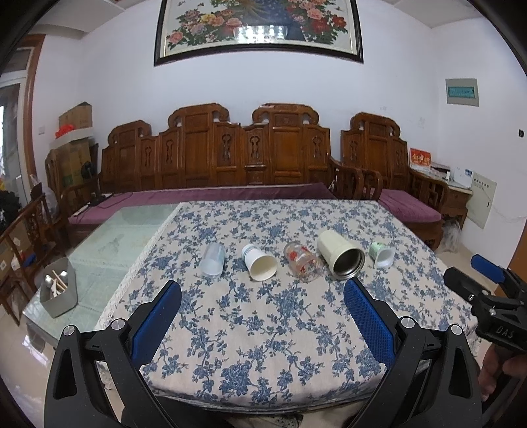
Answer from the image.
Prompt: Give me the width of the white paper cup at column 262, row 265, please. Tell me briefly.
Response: The white paper cup at column 262, row 265: about 6.2 cm.

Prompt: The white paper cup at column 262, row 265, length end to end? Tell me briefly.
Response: Approximately 9.2 cm.

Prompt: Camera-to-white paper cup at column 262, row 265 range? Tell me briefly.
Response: About 46.5 cm.

